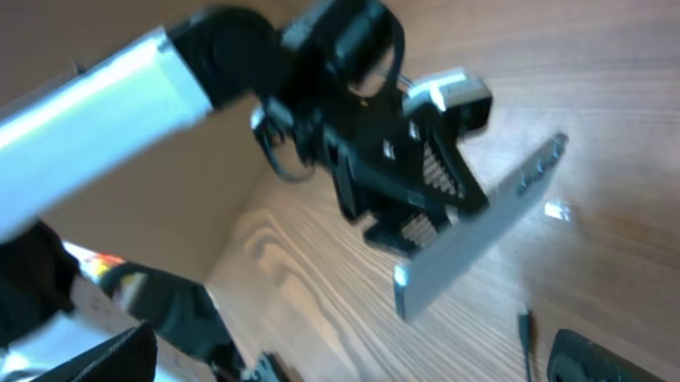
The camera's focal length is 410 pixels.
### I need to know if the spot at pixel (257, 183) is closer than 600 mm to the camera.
no

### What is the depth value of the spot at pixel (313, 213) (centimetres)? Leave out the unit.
71.7

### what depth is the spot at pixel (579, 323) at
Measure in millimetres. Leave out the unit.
325

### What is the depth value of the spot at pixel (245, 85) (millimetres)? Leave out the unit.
283

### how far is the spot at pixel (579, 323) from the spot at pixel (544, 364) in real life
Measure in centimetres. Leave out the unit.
4.6

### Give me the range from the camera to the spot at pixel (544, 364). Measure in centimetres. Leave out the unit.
33.3

